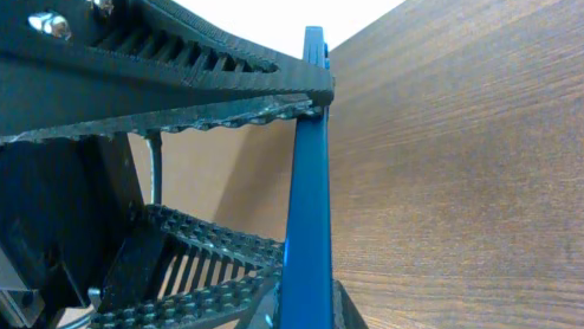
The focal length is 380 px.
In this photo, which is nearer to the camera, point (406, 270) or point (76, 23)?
point (76, 23)

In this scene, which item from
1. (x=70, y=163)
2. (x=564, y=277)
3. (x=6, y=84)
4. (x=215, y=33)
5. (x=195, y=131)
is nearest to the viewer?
(x=6, y=84)

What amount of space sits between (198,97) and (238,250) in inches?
3.40

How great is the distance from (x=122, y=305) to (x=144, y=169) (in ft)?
2.36

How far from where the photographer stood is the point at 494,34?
1.184 feet

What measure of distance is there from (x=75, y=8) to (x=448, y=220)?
30.0 cm

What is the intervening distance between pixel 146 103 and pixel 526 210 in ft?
0.88

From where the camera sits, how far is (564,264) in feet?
0.74

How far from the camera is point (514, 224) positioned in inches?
10.35

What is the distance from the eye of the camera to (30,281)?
10.5 centimetres

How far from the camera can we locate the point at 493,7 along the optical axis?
37.9 cm

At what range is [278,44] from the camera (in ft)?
2.38

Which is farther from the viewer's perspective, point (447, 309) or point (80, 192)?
point (447, 309)

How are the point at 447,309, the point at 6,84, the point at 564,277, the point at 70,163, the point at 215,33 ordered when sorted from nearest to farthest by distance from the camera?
the point at 6,84 < the point at 215,33 < the point at 70,163 < the point at 564,277 < the point at 447,309

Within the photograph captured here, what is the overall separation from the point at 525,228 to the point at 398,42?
335 millimetres

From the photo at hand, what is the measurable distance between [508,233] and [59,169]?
27.0cm

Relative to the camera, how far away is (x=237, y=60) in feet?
0.32

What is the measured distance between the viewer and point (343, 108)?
1.869 feet

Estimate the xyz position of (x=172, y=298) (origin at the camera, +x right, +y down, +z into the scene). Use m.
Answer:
(-0.042, 0.047, 0.138)

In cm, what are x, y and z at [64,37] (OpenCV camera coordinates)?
(-4.8, -2.7, 8.2)

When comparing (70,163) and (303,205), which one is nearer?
(303,205)

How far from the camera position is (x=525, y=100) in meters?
0.30

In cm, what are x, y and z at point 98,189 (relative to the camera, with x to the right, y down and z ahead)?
(-7.0, 0.9, 14.1)
